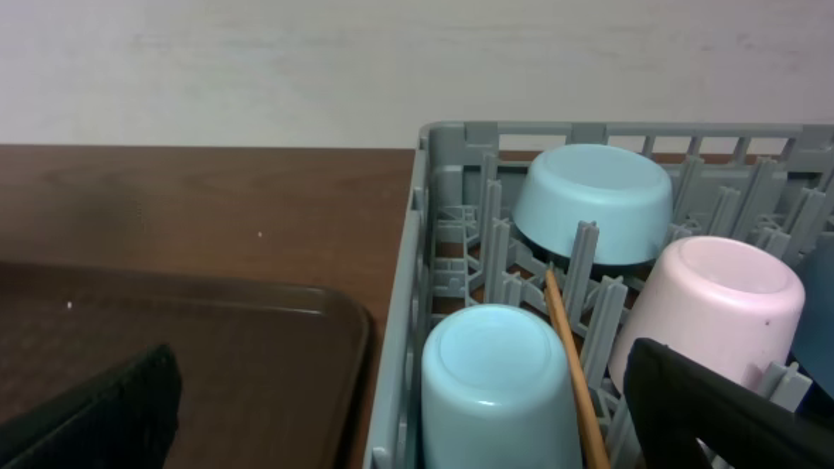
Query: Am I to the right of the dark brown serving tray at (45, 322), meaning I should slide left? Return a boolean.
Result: True
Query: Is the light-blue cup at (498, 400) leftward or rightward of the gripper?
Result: right
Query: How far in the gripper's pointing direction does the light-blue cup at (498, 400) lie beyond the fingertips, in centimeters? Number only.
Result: 4.6
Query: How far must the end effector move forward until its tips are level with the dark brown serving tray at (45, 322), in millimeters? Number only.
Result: 206
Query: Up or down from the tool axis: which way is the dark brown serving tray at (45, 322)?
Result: down
